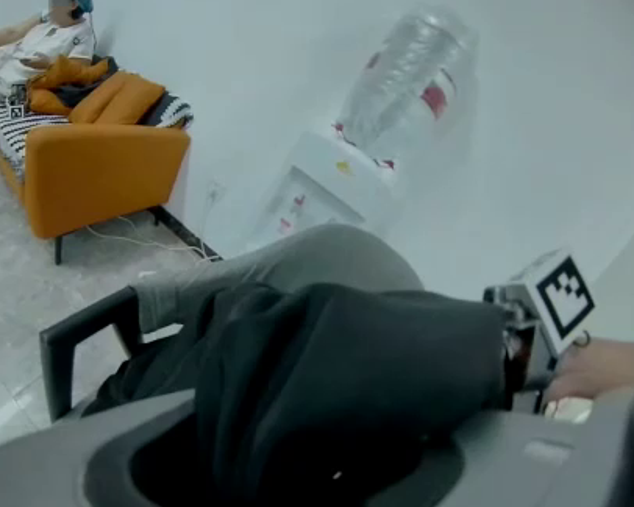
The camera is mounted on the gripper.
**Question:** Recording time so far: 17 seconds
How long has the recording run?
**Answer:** 17 seconds

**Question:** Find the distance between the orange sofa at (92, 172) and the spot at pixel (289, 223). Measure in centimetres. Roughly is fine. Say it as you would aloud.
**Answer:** Sixty-nine centimetres

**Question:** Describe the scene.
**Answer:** The view is of a room with pale walls and a grey floor, with someone sitting on an orange sofa at the upper left. A water dispenser with a clear bottle stands by the wall. In the foreground is a person in a dark top and grey trousers, with a black-and-white marker cube near their hand.

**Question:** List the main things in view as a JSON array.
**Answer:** ["person on a sofa", "orange sofa", "orange cushions", "striped cover", "water dispenser with bottle", "white cable", "person in dark top", "black-and-white marker cube", "chair"]

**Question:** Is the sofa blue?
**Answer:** No, the sofa is orange.

